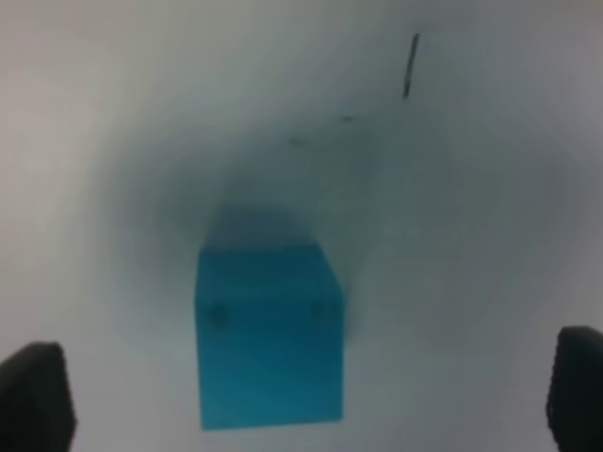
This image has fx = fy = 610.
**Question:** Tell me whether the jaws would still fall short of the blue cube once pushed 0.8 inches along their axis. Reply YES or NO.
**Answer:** YES

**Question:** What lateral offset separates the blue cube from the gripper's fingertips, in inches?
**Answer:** 0.2 left

